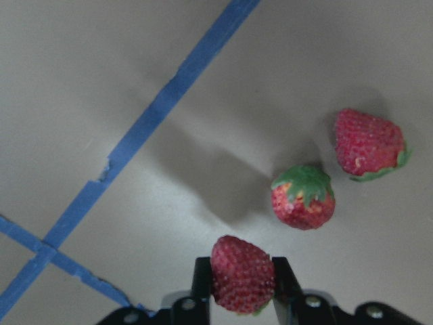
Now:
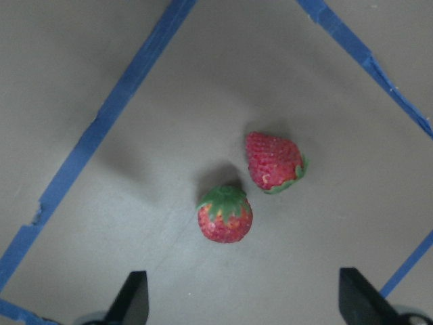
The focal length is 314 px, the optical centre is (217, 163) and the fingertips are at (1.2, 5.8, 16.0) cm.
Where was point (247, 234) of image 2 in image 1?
[327, 222]
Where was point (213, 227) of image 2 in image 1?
[291, 209]
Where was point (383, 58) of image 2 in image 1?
out of view
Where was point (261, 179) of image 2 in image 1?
[353, 162]
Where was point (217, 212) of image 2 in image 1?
[298, 193]
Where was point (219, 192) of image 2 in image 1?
[301, 172]
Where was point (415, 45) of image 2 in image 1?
out of view
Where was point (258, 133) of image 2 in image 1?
[353, 110]
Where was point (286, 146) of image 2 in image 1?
[388, 128]
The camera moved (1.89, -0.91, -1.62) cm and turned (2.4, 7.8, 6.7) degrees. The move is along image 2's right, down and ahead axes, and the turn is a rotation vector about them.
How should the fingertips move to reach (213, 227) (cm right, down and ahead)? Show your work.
Match in image 1: (291, 209)
Lens distortion: small
Corrected for the turn = (291, 209) rotated by (-2.4, -7.8, -6.7) degrees = (253, 215)
Shift in x = 253 − 213 = 40 px
Pixels from centre = 253 − 217 = 36 px
Depth = (focal length × move right − pixels from centre × move ahead) ÷ shift = (314 × 1.89 − 36 × (-1.62)) ÷ 40 = (593.46 − (-58.32)) ÷ 40 = 651.78 ÷ 40 = 16.3 cm
Right of the camera = (x − centre x) × depth ÷ focal length = (213 − 217) × 16.3 ÷ 314 = -0.2 cm
Down from the camera = (y − centre y) × depth ÷ focal length = (227 − 163) × 16.3 ÷ 314 = 3.3 cm
From the fingertips = (right, down, depth) − fingertips = (-0.2, 3.3, 16.3) − (1.2, 5.8, 16.0) = (-1.4, -2.5, 0.3) cm
Between the fingers? no
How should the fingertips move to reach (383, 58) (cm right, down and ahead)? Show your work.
Match in image 1: out of view, so can't triangulate
Depth ≈ 18.7 cm
Right of the camera = (x − centre x) × depth ÷ focal length = (383 − 217) × 18.7 ÷ 314 = 9.9 cm
Down from the camera = (y − centre y) × depth ÷ focal length = (58 − 163) × 18.7 ÷ 314 = -6.3 cm
From the fingertips = (right, down, depth) − fingertips = (9.9, -6.3, 18.7) − (1.2, 5.8, 16.0) = (8.7, -12.1, 2.7) cm
Between the fingers? no
